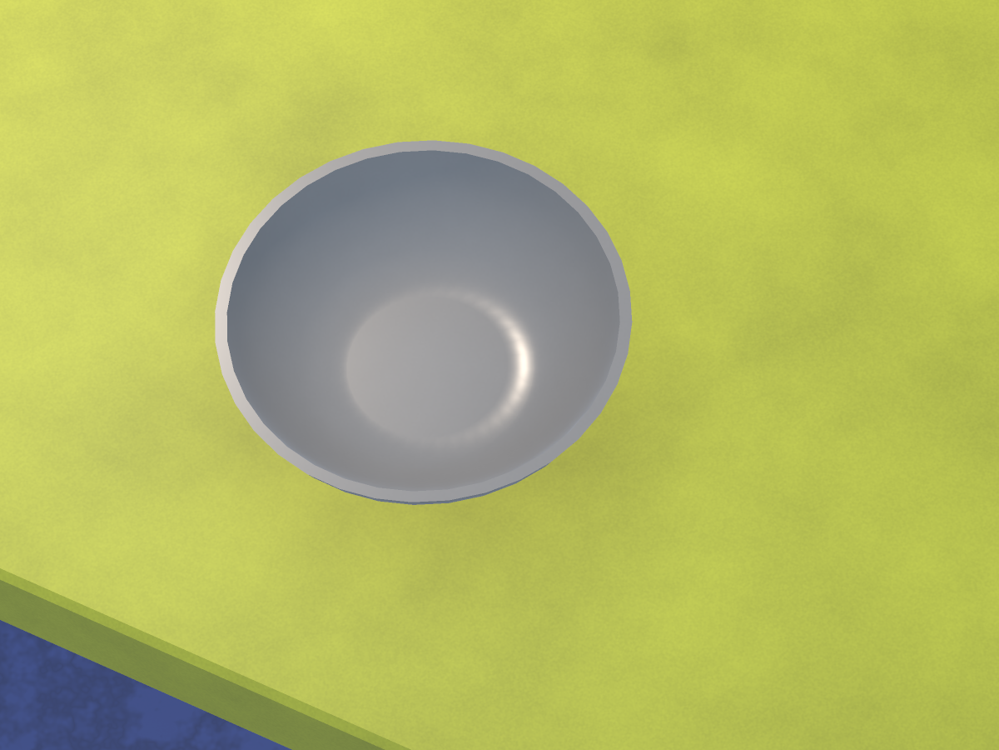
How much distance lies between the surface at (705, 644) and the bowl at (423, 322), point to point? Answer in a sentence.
As the crow flies, the surface at (705, 644) to the bowl at (423, 322) is 114 millimeters.
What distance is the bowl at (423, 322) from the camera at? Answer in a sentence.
Judging by eye, the bowl at (423, 322) is 1089 millimeters from the camera.
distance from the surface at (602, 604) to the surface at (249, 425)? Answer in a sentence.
The 3D distance between the surface at (602, 604) and the surface at (249, 425) comes to 102 millimeters.
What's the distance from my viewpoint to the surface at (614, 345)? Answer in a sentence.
The camera sees the surface at (614, 345) at a depth of 1058 millimeters.
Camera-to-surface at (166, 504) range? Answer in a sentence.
The scene depth at the surface at (166, 504) is 1070 millimeters.
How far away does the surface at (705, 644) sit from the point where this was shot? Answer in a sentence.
The camera sees the surface at (705, 644) at a depth of 1047 millimeters.
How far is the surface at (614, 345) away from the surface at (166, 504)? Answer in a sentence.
The Euclidean distance from the surface at (614, 345) to the surface at (166, 504) measures 119 millimeters.
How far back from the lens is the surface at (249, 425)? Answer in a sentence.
Relative to the camera, the surface at (249, 425) sits at a depth of 1081 millimeters.
